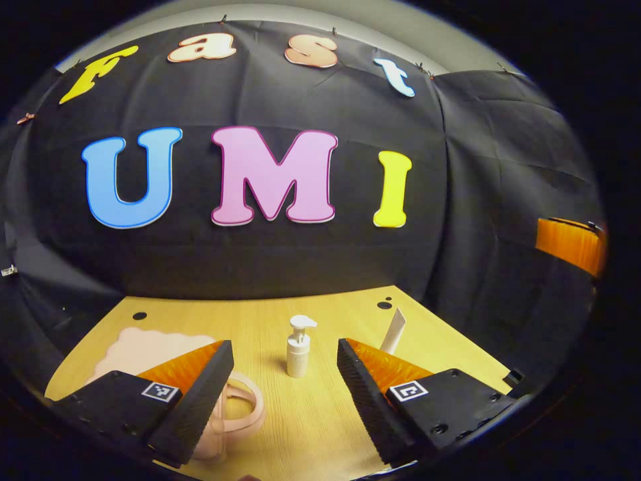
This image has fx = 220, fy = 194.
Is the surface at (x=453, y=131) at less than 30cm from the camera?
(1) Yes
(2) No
2

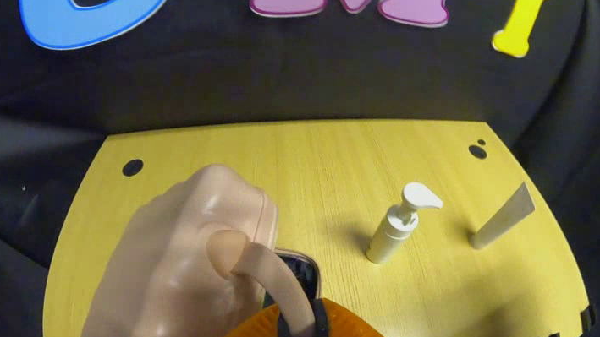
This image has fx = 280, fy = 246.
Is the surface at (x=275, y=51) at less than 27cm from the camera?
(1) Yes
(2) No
2

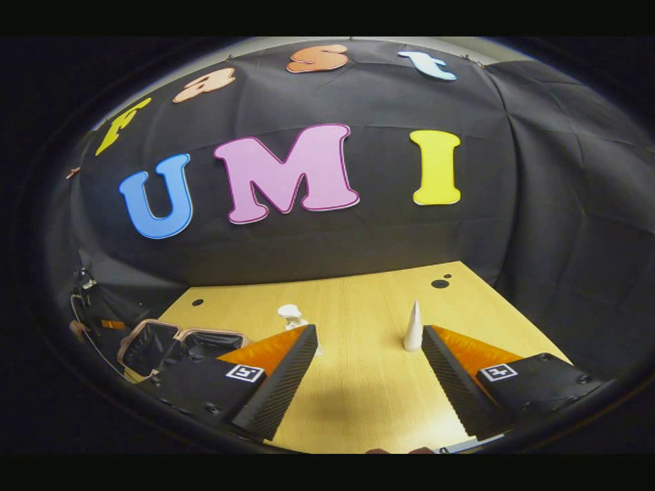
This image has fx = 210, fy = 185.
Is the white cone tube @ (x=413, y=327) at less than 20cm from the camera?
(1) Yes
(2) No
2

